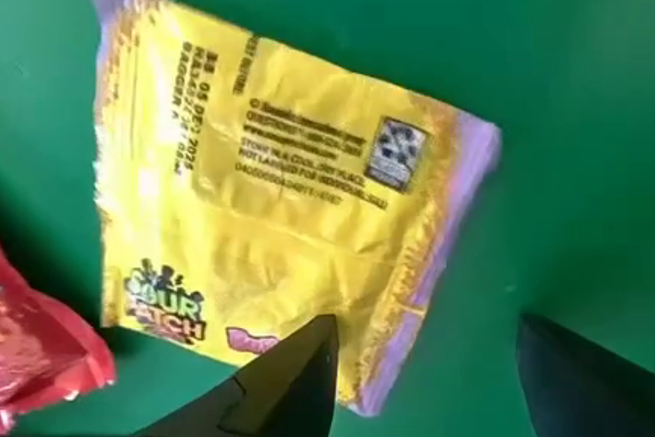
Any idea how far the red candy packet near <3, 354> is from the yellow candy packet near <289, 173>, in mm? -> 93
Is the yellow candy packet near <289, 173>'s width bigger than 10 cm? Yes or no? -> no
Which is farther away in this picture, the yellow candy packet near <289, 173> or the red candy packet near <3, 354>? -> red candy packet
